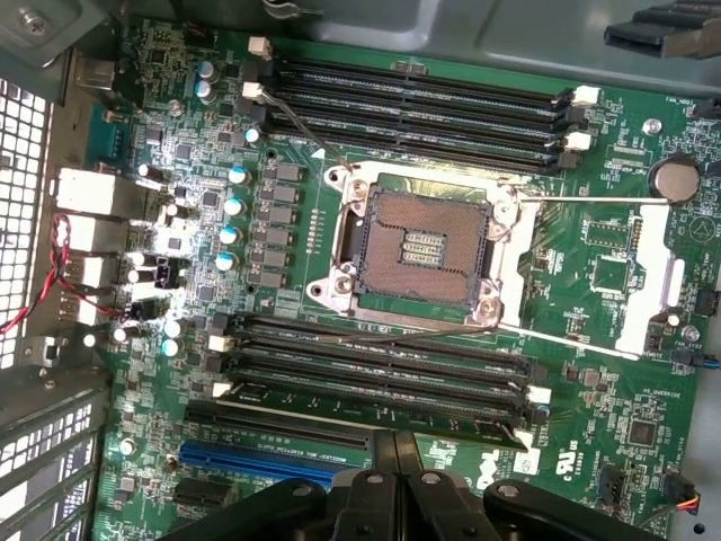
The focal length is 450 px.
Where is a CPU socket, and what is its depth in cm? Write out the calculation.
Position in the image: (423, 248)
Edge pixels: (363, 239), (485, 257)
Size in the image = sqrt((485 - 363)^2 + (257 - 239)^2) = 123 px
Real size: about 5.9 cm
Distance = focal length * real size / size in the image = 450 * 5.9 / 123 = 21.6 cm
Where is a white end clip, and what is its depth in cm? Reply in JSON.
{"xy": [540, 395], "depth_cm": 20.0}
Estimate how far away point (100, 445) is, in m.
0.224
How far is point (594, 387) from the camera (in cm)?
21.6
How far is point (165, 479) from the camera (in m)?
0.224
